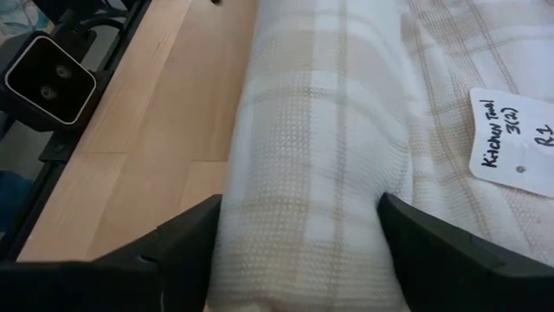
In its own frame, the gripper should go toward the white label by 9.6 centimeters right and 1.8 centimeters up.
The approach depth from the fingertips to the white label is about 2.3 centimeters.
